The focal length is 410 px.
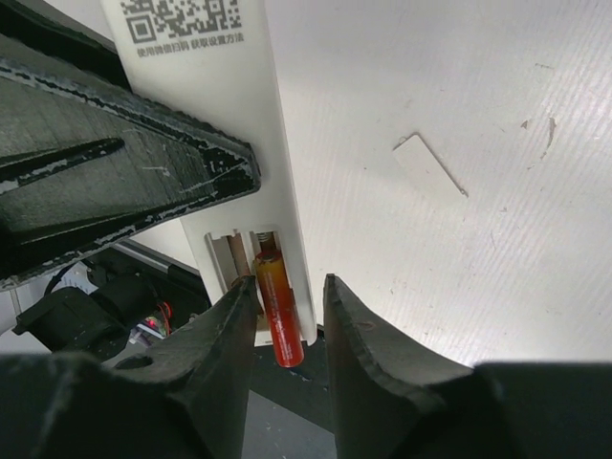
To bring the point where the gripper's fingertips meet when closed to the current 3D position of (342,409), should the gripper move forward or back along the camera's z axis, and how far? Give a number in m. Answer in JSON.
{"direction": "back", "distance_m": 0.055}

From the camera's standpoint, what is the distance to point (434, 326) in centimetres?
36.7

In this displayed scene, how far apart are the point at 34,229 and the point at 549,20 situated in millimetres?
287

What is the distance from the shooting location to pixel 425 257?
0.34 m

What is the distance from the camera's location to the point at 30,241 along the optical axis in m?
0.11

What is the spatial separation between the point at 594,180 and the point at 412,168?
4.59 inches

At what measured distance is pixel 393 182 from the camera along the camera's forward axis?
1.078ft

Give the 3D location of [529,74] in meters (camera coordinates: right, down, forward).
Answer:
(0.141, -0.098, 0.263)

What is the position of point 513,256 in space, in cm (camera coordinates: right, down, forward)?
(15.6, 2.1, 31.3)

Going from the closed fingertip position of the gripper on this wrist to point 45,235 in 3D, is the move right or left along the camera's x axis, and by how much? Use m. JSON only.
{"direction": "left", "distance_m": 0.067}

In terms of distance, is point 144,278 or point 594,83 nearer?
point 594,83

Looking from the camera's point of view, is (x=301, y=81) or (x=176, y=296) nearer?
(x=301, y=81)

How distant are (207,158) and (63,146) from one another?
0.04 m

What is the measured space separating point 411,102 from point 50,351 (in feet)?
1.34

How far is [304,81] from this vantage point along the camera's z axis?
12.81 inches

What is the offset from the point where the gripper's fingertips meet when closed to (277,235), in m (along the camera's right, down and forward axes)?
(-0.003, -0.017, -0.021)

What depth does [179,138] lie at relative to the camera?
4.02 inches

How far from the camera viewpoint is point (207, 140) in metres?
0.10

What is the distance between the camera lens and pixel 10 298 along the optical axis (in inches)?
27.52

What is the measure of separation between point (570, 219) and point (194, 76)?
0.28 metres

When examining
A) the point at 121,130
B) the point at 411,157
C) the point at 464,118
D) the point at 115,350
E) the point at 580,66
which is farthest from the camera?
the point at 115,350

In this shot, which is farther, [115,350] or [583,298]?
[115,350]

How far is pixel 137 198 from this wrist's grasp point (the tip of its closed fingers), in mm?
62

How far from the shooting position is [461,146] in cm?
29.7

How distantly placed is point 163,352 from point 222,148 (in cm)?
5.3

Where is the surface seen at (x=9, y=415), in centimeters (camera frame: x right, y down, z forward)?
(-2.2, 1.4, 3.0)

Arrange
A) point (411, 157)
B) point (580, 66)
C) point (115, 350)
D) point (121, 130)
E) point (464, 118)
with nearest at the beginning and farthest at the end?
point (121, 130)
point (580, 66)
point (464, 118)
point (411, 157)
point (115, 350)
